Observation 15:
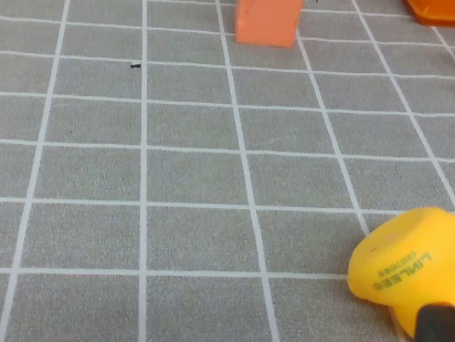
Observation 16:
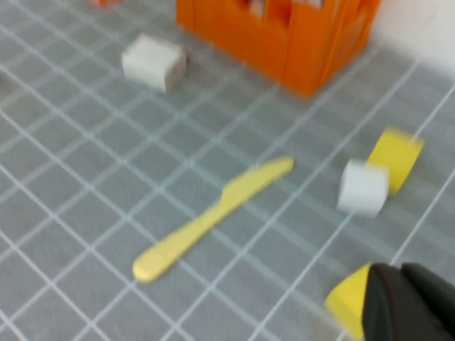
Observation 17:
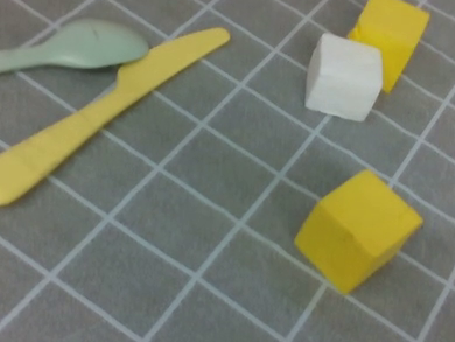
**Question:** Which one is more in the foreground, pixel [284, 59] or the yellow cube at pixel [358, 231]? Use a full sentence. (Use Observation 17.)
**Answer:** Checking pixel [284, 59] against the yellow cube at pixel [358, 231], the one with less depth is the yellow cube at pixel [358, 231].

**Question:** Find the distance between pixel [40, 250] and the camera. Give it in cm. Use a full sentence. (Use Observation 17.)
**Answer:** Pixel [40, 250] is at a depth of 30 centimetres.

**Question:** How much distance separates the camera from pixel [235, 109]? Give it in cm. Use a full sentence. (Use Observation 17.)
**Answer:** Along the camera's viewing axis, pixel [235, 109] is 38 centimetres out.

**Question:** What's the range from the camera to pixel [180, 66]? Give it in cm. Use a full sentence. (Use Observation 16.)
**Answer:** The camera sees pixel [180, 66] at a depth of 46 centimetres.

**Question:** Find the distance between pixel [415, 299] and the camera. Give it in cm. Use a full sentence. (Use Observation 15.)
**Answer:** The distance from the camera to pixel [415, 299] is 25 centimetres.

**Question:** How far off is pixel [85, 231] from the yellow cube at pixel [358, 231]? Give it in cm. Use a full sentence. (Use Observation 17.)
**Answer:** Between the yellow cube at pixel [358, 231] and pixel [85, 231], the distance is 12 centimetres.

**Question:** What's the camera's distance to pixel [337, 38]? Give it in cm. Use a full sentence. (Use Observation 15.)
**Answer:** Relative to the camera, pixel [337, 38] sits at a depth of 44 centimetres.

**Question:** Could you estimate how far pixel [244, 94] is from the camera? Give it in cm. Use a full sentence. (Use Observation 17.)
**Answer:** Pixel [244, 94] appears at a camera distance of 39 centimetres.

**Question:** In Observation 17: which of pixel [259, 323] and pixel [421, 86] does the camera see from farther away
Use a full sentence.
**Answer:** Of pixel [259, 323] and pixel [421, 86], the one with the larger depth is pixel [421, 86].

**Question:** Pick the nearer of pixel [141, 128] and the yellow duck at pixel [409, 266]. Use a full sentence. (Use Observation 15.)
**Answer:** The nearer to the camera, of pixel [141, 128] and the yellow duck at pixel [409, 266], is the yellow duck at pixel [409, 266].

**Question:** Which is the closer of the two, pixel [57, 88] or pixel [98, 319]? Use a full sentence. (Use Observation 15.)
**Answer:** In the comparison between pixel [57, 88] and pixel [98, 319], the closer to the camera is pixel [98, 319].

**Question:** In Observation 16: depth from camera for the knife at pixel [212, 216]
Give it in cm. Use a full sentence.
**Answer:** From the lens, the knife at pixel [212, 216] is about 37 centimetres away.

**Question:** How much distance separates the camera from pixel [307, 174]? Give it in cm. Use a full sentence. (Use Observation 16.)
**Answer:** Relative to the camera, pixel [307, 174] sits at a depth of 40 centimetres.

